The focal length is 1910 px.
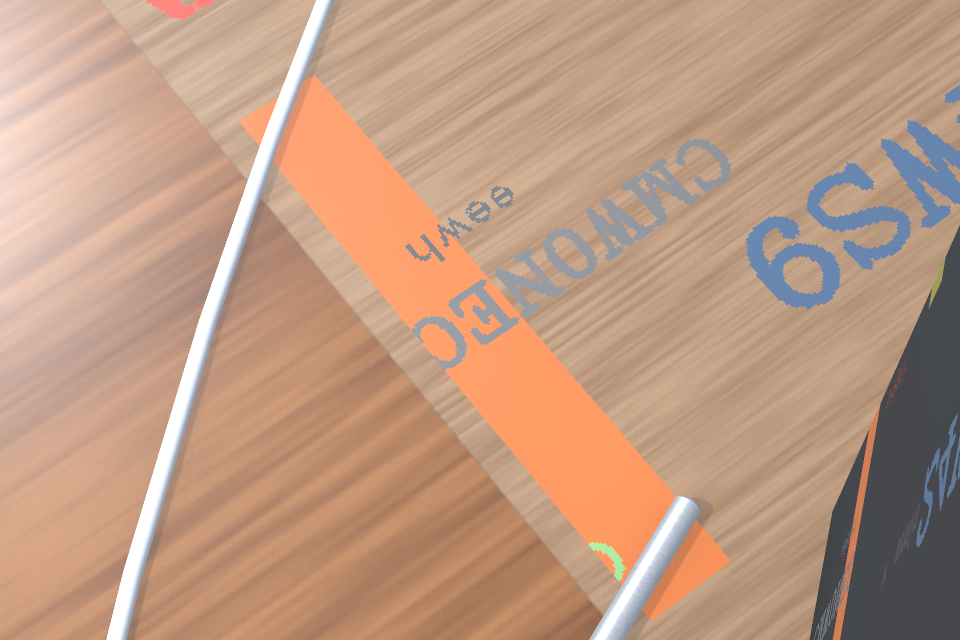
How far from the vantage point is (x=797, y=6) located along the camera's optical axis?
0.417 metres

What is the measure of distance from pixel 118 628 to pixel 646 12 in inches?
6.85

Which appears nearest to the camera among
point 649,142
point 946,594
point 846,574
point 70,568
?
point 946,594

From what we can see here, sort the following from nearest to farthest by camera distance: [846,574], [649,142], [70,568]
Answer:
[846,574] < [70,568] < [649,142]

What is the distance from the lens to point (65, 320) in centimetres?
38.3

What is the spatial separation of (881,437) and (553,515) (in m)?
0.080

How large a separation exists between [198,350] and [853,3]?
0.162 m

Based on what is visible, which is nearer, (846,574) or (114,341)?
(846,574)

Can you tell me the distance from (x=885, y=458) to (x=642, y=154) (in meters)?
0.125

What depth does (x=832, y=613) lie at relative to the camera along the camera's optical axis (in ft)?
1.052

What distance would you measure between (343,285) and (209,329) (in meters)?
0.029

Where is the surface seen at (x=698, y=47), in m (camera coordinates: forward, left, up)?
(0.412, -0.047, 0.059)

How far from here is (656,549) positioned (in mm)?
355

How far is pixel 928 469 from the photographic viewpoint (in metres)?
0.241

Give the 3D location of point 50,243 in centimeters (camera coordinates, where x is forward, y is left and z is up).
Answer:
(39.1, 8.8, 1.6)

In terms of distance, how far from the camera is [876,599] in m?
0.265

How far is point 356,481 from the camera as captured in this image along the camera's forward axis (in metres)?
0.367

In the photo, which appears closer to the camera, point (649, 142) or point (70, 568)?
point (70, 568)

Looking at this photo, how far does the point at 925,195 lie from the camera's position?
0.395 m

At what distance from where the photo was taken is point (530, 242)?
0.391 m

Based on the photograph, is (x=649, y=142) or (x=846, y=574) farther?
(x=649, y=142)

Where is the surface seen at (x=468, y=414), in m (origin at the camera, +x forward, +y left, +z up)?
(0.374, 0.002, -0.019)
